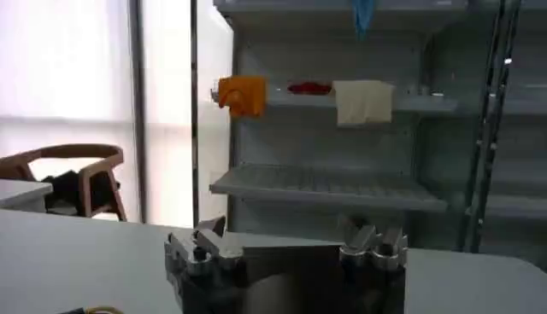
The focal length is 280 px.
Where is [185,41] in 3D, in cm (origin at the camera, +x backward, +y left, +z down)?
(-167.1, 54.0, -71.9)

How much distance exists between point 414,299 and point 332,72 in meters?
1.181

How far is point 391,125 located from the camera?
136.9cm

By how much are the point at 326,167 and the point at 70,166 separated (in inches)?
66.40

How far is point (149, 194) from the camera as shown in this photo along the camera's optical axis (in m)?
1.897

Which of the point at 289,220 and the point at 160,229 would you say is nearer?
the point at 160,229

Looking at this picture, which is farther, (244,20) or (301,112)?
(301,112)

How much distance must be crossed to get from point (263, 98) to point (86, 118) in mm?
1488

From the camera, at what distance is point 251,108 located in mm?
1050

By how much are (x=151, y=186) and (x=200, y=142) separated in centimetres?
103.1

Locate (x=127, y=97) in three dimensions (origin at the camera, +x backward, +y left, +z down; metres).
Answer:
(-1.809, 0.959, -0.416)

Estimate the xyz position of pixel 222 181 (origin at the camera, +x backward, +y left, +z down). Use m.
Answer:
(-1.194, 0.228, 0.079)

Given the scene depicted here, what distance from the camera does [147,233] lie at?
1.858ft

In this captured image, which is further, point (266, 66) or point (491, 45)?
point (266, 66)

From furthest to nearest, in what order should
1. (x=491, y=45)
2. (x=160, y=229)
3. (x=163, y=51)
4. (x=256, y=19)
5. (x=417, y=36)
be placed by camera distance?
(x=163, y=51) → (x=417, y=36) → (x=256, y=19) → (x=491, y=45) → (x=160, y=229)

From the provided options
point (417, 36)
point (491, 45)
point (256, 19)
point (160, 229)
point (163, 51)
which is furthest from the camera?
point (163, 51)

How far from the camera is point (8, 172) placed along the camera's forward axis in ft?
4.955

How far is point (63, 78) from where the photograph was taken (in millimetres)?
1869

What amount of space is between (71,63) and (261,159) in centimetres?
146.3

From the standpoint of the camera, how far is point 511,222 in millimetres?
1080

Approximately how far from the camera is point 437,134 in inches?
49.08

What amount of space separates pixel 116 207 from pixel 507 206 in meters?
1.906

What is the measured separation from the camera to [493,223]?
3.520 ft
